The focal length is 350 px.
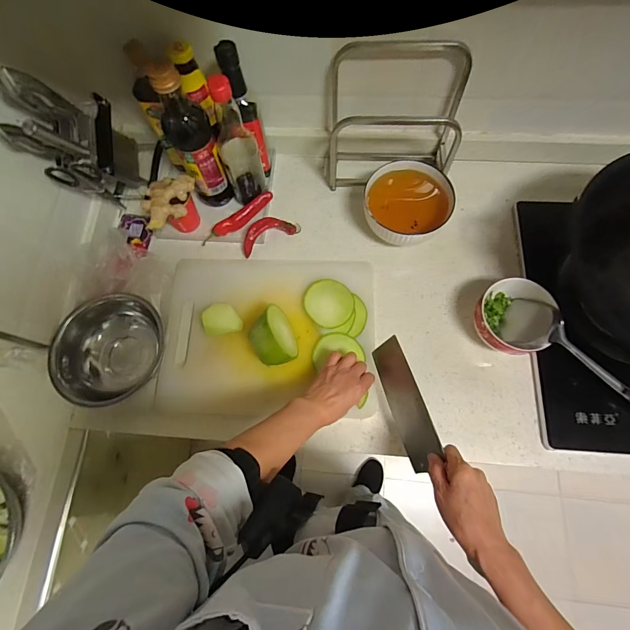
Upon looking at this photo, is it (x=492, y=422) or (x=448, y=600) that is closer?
(x=448, y=600)

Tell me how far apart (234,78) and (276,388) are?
1.625 ft

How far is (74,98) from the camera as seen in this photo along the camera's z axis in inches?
23.87

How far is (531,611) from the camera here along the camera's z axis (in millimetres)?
326

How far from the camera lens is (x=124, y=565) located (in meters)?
0.222

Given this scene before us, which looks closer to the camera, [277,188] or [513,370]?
[513,370]

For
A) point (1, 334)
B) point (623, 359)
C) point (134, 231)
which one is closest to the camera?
point (1, 334)

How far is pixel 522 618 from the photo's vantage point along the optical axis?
32.6 centimetres

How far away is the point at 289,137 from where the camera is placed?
0.723 m

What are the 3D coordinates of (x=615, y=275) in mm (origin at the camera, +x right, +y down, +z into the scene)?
(469, -62, 549)

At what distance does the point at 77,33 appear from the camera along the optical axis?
572mm

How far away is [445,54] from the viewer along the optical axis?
55.8 cm

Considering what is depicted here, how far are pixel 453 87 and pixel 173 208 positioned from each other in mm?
519

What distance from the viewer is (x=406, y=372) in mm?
493

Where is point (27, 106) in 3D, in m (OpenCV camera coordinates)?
(-0.402, -0.292, 0.492)

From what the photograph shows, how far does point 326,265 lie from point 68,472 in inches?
22.94

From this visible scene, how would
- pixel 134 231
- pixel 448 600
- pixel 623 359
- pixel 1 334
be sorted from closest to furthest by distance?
pixel 448 600
pixel 1 334
pixel 623 359
pixel 134 231

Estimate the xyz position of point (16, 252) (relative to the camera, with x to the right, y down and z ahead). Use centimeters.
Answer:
(-44.8, -9.4, 52.8)

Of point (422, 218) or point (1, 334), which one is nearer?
point (1, 334)

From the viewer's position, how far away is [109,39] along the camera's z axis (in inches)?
24.18

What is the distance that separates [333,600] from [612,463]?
571 millimetres

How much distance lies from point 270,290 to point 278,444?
0.324m

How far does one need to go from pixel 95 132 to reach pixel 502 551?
0.772 metres
